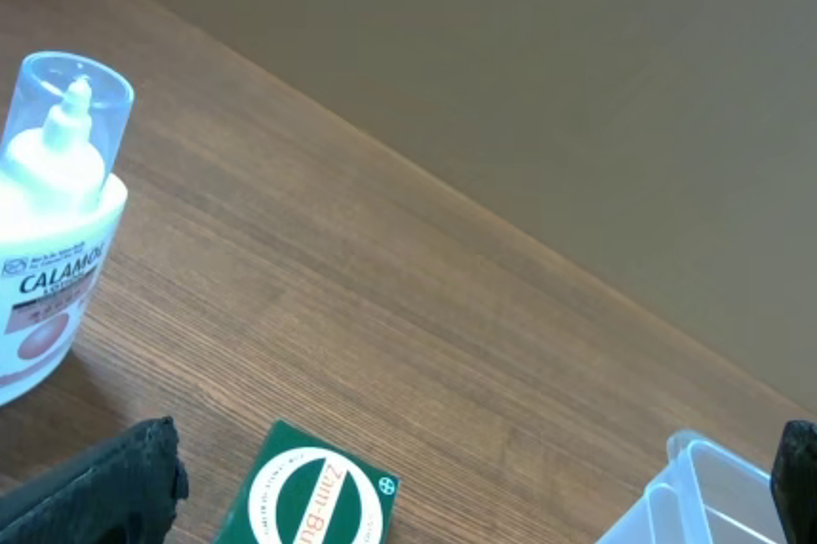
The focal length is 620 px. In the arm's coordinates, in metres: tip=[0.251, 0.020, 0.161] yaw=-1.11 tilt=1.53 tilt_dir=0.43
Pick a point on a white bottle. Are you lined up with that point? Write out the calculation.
White bottle: pixel (25, 225)
Going straight down, the gripper lands: below the image
Error right in the image ≈ -0.110 m
Error up in the image ≈ 0.097 m
Image right, in the arm's axes = (cos(yaw), sin(yaw)) = (cos(-1.11), sin(-1.11)) = (0.445, -0.896)
Image up, in the arm's axes = (-sin(yaw), cos(yaw)) = (0.896, 0.445)
Move = error right × image right + error up × image up = -0.110 × (0.445, -0.896) + 0.097 × (0.896, 0.445) = (0.038, 0.142) m
New position = tip + move = (0.251, 0.020) + (0.038, 0.142) = (0.289, 0.162) m
Distance to move = √(0.038² + 0.142²) = 0.147 m
Lined up (within 0.02 m)? 0.147 ≥ 0.02, so no
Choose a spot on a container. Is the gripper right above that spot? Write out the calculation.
Container: pixel (697, 527)
Going straight down, the gripper lands: below the image
Error right in the image ≈ 0.150 m
Error up in the image ≈ 0.090 m
Image right, in the arm's axes = (cos(yaw), sin(yaw)) = (cos(-1.11), sin(-1.11)) = (0.445, -0.896)
Image up, in the arm's axes = (-sin(yaw), cos(yaw)) = (0.896, 0.445)
Move = error right × image right + error up × image up = 0.150 × (0.445, -0.896) + 0.090 × (0.896, 0.445) = (0.147, -0.094) m
New position = tip + move = (0.251, 0.020) + (0.147, -0.094) = (0.398, -0.074) m
Distance to move = √(0.147² + (-0.094)²) = 0.174 m
Lined up (within 0.02 m)? 0.174 ≥ 0.02, so no
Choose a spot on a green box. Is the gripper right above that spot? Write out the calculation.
Green box: pixel (309, 516)
Going straight down, the gripper lands: below the image
Error right in the image ≈ 0.015 m
Error up in the image ≈ 0.086 m
Image right, in the arm's axes = (cos(yaw), sin(yaw)) = (cos(-1.11), sin(-1.11)) = (0.445, -0.896)
Image up, in the arm's axes = (-sin(yaw), cos(yaw)) = (0.896, 0.445)
Move = error right × image right + error up × image up = 0.015 × (0.445, -0.896) + 0.086 × (0.896, 0.445) = (0.084, 0.025) m
New position = tip + move = (0.251, 0.020) + (0.084, 0.025) = (0.335, 0.045) m
Distance to move = √(0.084² + 0.025²) = 0.088 m
Lined up (within 0.02 m)? 0.088 ≥ 0.02, so no
